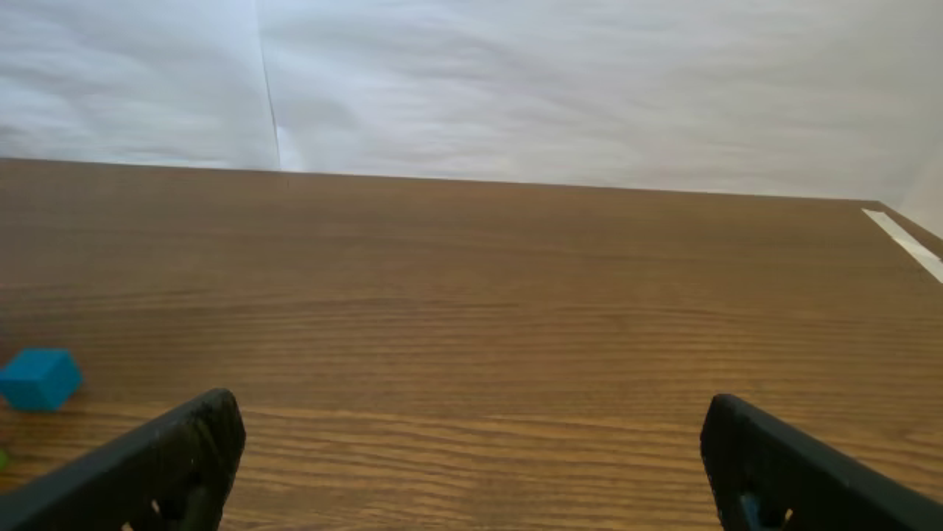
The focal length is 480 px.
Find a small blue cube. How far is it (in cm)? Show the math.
Location: (40, 378)
Edge pixels: (41, 348), (41, 410)
Span in pixels = 410 - 348 = 62 px
Real span ≈ 3.8 cm
Distance from the camera = focal length × real span / span in pixels = 480 × 3.8 / 62 = 29.4 cm
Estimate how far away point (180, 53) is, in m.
0.554
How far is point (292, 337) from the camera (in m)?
0.369
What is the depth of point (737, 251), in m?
0.524
